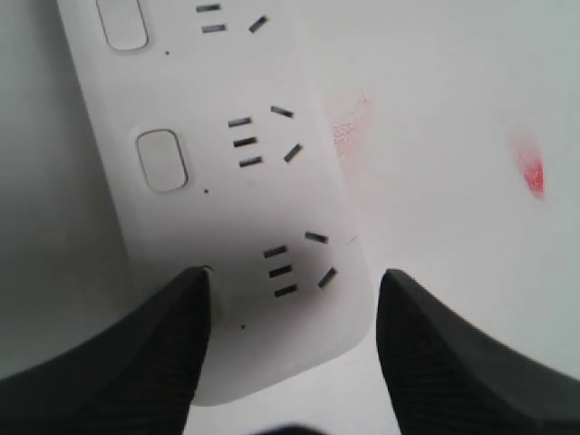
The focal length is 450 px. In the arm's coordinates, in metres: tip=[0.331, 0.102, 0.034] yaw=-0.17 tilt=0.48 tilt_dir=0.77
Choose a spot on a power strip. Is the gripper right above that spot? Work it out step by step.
Power strip: pixel (212, 131)
Where the gripper would land: (274, 308)
Error right in the image ≈ -0.020 m
Error up in the image ≈ 0.053 m
Image right, in the arm's axes = (cos(yaw), sin(yaw)) = (cos(-0.17), sin(-0.17)) = (0.986, -0.169)
Image up, in the arm's axes = (-sin(yaw), cos(yaw)) = (0.169, 0.986)
Move = error right · image right + error up · image up = -0.020 · (0.986, -0.169) + 0.053 · (0.169, 0.986) = (-0.011, 0.056) m
Goal = tip + move = (0.331, 0.102) + (-0.011, 0.056) = (0.320, 0.158) m
Length of the move = √((-0.011)² + 0.056²) = 0.057 m
Lined up (within 0.02 m)? 0.057 ≥ 0.02, so no
